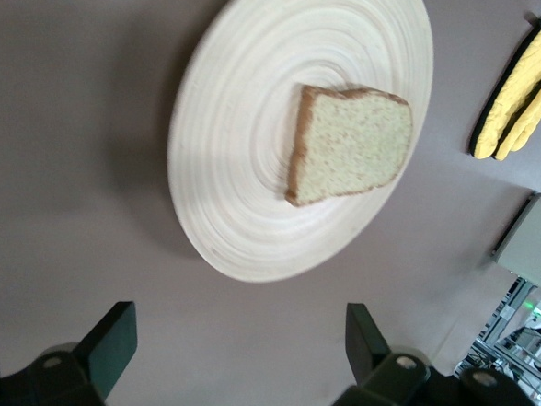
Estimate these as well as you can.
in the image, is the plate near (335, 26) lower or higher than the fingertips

Higher

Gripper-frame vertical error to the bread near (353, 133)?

Up 0.100 meters

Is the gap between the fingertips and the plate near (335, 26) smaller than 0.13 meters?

No

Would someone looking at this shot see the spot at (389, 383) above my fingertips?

No

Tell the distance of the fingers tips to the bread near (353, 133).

Around 0.251 meters

